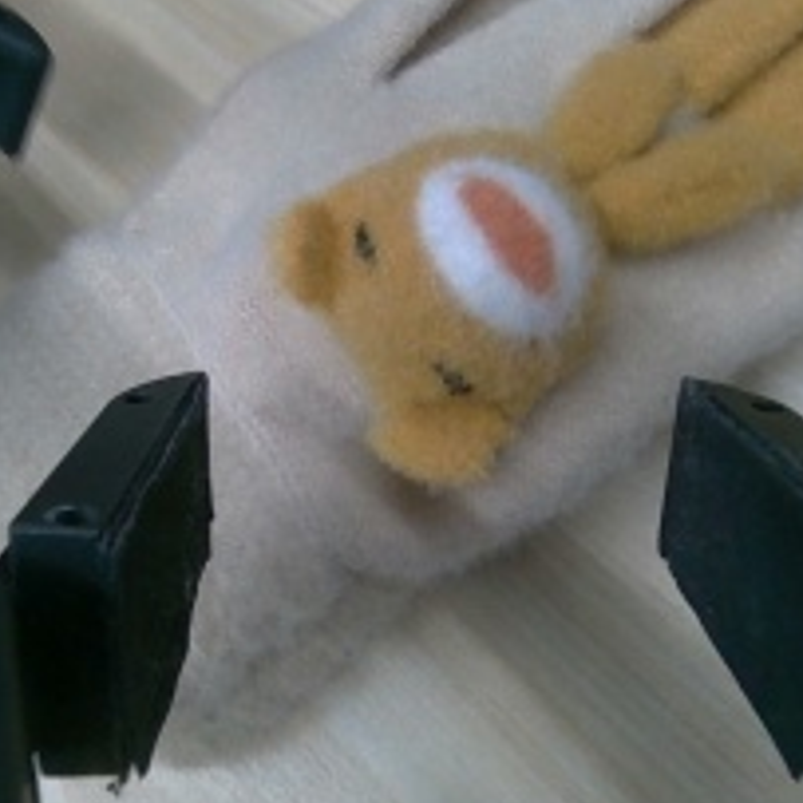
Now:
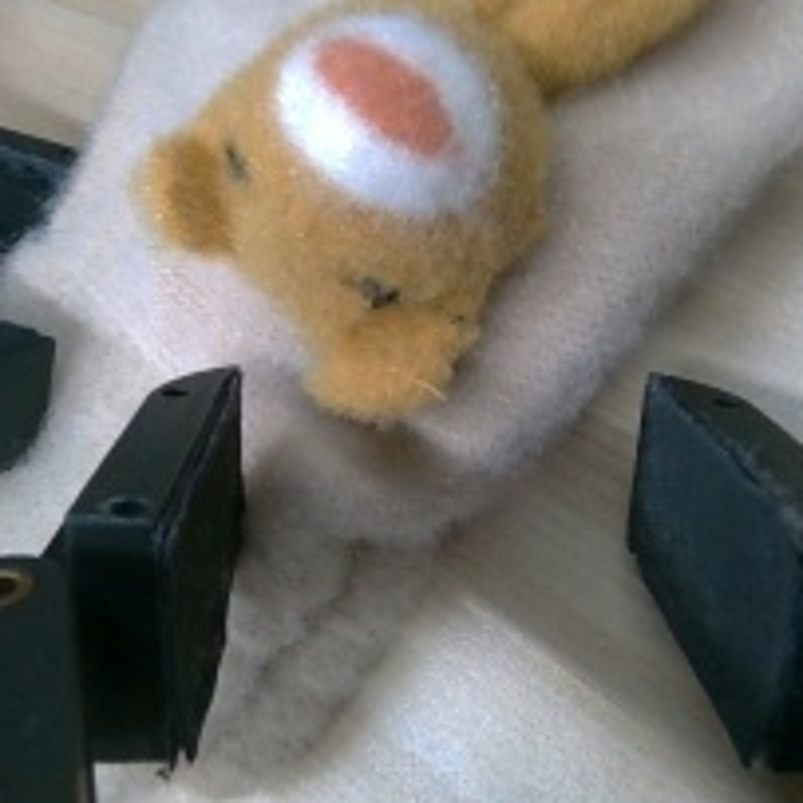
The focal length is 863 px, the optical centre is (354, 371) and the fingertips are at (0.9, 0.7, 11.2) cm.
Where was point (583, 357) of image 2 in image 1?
[586, 469]
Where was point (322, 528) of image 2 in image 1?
[336, 557]
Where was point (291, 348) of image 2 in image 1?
[360, 402]
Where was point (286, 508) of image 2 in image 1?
[308, 535]
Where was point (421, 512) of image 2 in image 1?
[426, 561]
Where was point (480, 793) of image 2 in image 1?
[406, 793]
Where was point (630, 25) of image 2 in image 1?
[684, 223]
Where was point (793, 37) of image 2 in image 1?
[791, 261]
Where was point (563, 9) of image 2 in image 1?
[636, 194]
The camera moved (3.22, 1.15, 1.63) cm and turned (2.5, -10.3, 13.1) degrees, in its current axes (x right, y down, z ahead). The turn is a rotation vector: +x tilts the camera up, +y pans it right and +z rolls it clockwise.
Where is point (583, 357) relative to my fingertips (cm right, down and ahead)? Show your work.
In image 1: (586, 469)
Lens distortion: small
Corrected for the turn = (586, 469) rotated by (-2.5, 10.3, -13.1) degrees = (786, 437)
Disparity in x = 786 - 583 = 203 px
Pixels from centre = 786 - 354 = 432 px
Depth = (focal length · move right - pixels from centre · move ahead) / disparity = (863 · 3.22 - 432 · 1.63) / 203 = (2778.86 - 704.16) / 203 = 2074.7 / 203 = 10.2 cm
Right of the camera = (x - centre x) · depth / focal length = (583 - 354) · 10.2 / 863 = 2.7 cm
Down from the camera = (y - centre y) · depth / focal length = (357 - 371) · 10.2 / 863 = -0.2 cm
From the fingertips = (right, down, depth) - fingertips = (2.7, -0.2, 10.2) - (0.9, 0.7, 11.2) = (1.8, -0.9, -1.0) cm
Between the fingers? maybe
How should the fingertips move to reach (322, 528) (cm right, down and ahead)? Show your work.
In image 1: (336, 557)
Lens distortion: small
Corrected for the turn = (336, 557) rotated by (-2.5, 10.3, -13.1) degrees = (540, 581)
Disparity in x = 540 - 322 = 218 px
Pixels from centre = 540 - 354 = 186 px
Depth = (focal length · move right - pixels from centre · move ahead) / disparity = (863 · 3.22 - 186 · 1.63) / 218 = (2778.86 - 303.18) / 218 = 2475.68 / 218 = 11.4 cm
Right of the camera = (x - centre x) · depth / focal length = (322 - 354) · 11.4 / 863 = -0.4 cm
Down from the camera = (y - centre y) · depth / focal length = (528 - 371) · 11.4 / 863 = 2.1 cm
From the fingertips = (right, down, depth) - fingertips = (-0.4, 2.1, 11.4) - (0.9, 0.7, 11.2) = (-1.3, 1.4, 0.2) cm
Between the fingers? maybe
